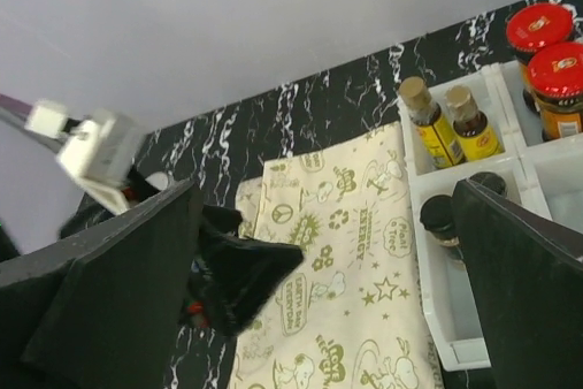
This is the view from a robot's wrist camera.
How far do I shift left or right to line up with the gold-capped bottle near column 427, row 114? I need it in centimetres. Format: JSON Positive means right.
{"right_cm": 11.4}
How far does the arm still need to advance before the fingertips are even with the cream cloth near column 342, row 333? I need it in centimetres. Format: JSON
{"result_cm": 6.1}
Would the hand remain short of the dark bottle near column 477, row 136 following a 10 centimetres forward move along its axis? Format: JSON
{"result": true}
